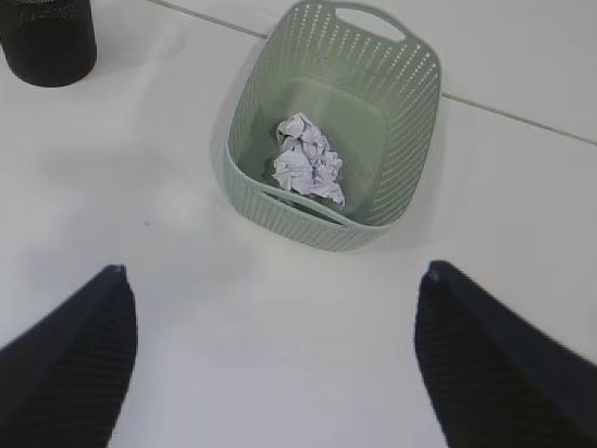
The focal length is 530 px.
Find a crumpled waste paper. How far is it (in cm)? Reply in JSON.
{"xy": [309, 157], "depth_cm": 45.7}
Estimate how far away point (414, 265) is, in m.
0.473
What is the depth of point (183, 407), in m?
0.384
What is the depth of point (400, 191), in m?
0.432
